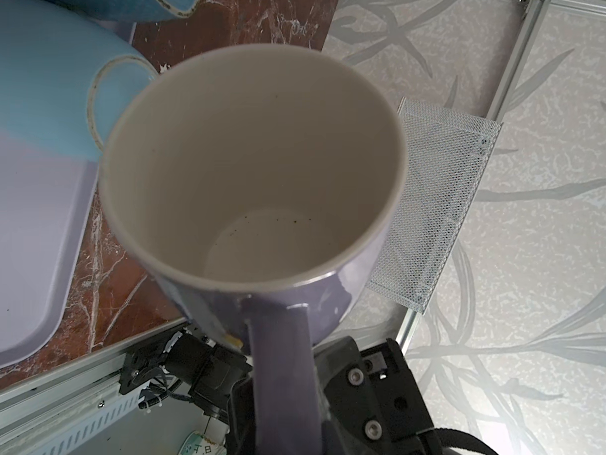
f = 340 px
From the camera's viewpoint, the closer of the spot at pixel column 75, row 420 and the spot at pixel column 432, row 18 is the spot at pixel column 75, row 420.
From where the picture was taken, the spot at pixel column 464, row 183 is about 26.6 inches away.
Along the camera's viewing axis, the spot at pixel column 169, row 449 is 26.4 inches out.
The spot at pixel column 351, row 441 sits 4.9 inches from the camera.
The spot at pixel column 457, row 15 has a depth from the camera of 28.3 inches.
